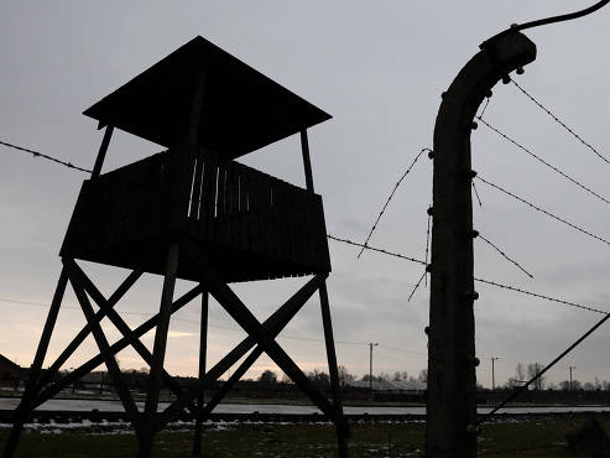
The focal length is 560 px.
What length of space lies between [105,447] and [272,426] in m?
8.46

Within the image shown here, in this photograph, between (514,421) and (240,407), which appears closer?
(514,421)

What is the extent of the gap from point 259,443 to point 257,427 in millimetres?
5046

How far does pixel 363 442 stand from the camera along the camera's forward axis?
15.8 metres

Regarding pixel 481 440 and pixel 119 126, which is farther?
pixel 481 440

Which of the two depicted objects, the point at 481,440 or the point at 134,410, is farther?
the point at 481,440

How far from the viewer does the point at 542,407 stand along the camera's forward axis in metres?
59.9

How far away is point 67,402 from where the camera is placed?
37.4 meters

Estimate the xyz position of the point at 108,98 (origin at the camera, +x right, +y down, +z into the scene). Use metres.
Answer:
(-3.54, -2.38, 10.53)

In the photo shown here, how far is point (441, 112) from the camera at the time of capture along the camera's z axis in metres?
3.82

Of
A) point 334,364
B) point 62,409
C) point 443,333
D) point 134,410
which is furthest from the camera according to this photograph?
point 62,409

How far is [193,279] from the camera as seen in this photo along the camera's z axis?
12.3 m

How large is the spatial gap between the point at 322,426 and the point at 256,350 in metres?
12.7

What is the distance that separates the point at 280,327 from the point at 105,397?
45.4m

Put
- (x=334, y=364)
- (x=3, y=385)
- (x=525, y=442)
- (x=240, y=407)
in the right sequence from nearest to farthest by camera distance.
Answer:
1. (x=334, y=364)
2. (x=525, y=442)
3. (x=240, y=407)
4. (x=3, y=385)

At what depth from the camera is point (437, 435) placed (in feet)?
10.8

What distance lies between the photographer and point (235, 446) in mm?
13949

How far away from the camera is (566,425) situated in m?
26.3

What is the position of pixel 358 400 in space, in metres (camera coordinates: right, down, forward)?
(6.36, 19.99, 66.08)

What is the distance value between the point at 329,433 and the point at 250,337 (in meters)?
10.4

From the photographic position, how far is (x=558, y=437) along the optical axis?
19.1m

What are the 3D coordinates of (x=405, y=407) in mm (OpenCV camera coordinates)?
(8759, 15464, 48529)

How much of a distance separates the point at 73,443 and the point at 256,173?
7.99 metres
